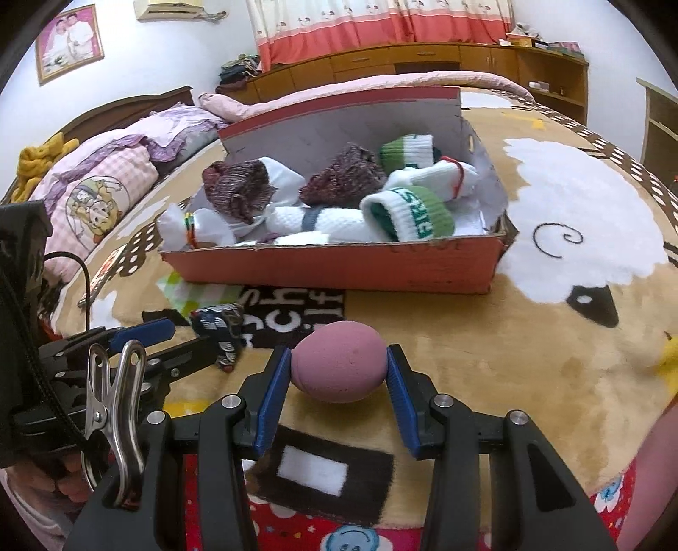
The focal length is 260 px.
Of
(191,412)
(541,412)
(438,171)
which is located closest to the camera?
(541,412)

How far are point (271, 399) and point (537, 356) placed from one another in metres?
0.141

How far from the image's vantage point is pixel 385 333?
15.6 centimetres

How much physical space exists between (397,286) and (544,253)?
12.1cm

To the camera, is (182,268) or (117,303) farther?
(117,303)

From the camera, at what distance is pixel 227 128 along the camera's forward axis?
0.249 m

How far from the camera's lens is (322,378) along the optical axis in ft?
0.342

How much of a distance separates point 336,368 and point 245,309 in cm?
11.9

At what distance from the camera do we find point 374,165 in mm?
192

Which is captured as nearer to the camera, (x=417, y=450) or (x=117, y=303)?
(x=417, y=450)

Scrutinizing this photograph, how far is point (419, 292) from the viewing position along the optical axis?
0.166 m

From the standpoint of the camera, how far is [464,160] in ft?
0.712

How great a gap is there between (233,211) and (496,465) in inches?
8.98

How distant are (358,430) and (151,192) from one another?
1.043 meters

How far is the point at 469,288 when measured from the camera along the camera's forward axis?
15.1 centimetres

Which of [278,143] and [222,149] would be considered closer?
[278,143]

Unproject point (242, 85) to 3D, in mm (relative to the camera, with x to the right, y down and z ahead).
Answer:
(-947, -1940, 1856)

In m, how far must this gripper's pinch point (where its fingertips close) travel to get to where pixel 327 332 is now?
0.023

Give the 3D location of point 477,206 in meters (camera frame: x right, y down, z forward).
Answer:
(0.116, -0.066, 0.192)

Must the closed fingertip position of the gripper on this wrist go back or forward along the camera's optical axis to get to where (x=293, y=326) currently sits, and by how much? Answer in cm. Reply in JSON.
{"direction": "forward", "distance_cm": 4.7}

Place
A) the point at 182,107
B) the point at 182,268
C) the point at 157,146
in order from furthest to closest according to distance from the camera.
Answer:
the point at 182,107, the point at 157,146, the point at 182,268

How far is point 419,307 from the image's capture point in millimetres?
160

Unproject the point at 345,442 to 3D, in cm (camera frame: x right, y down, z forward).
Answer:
(0.3, 8.3, 12.0)

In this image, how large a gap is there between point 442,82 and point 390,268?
1.146 meters

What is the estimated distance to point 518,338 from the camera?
0.126 m

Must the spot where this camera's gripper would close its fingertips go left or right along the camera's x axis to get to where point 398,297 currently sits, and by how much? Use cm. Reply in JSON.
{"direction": "right", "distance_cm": 3.7}

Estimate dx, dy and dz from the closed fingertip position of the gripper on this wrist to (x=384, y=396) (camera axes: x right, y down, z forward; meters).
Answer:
(0.023, 0.024, 0.002)
